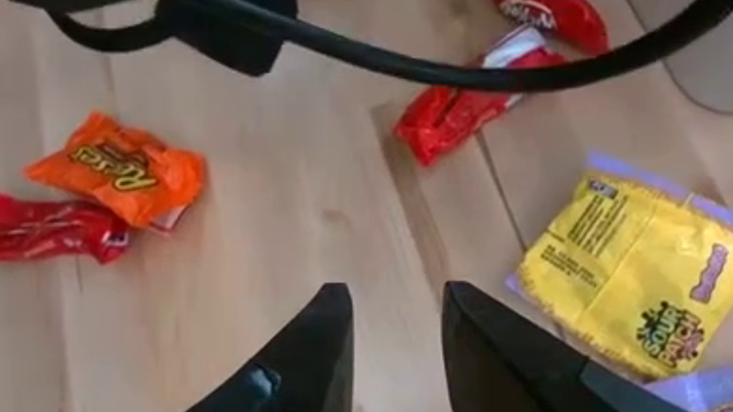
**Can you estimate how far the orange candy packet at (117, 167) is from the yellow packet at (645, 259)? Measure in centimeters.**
Approx. 24.1 centimeters.

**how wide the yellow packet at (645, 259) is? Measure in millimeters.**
Approx. 71 millimeters.

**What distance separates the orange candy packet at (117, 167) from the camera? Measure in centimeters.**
Approx. 29.8 centimeters.

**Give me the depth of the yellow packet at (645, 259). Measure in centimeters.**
Approx. 24.1 centimeters.

